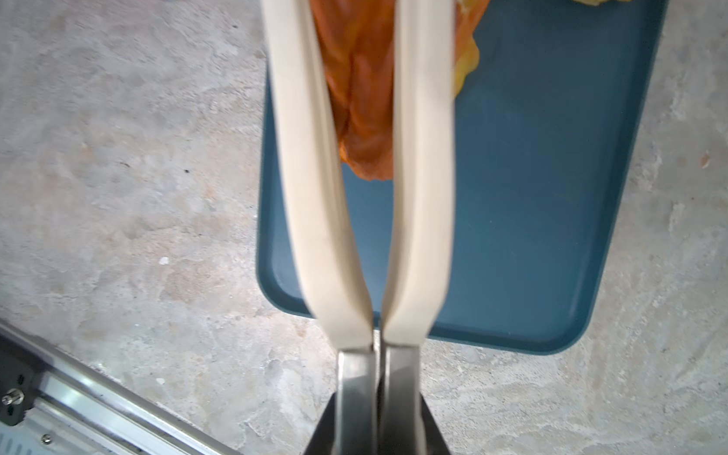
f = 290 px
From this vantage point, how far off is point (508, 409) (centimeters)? 24.7 centimeters.
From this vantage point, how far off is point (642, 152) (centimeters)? 21.9 centimeters.
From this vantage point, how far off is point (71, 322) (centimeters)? 28.4 centimeters.
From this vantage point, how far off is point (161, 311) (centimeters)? 27.3 centimeters.
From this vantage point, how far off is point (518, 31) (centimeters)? 21.6 centimeters.
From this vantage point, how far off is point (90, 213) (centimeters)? 27.1 centimeters.
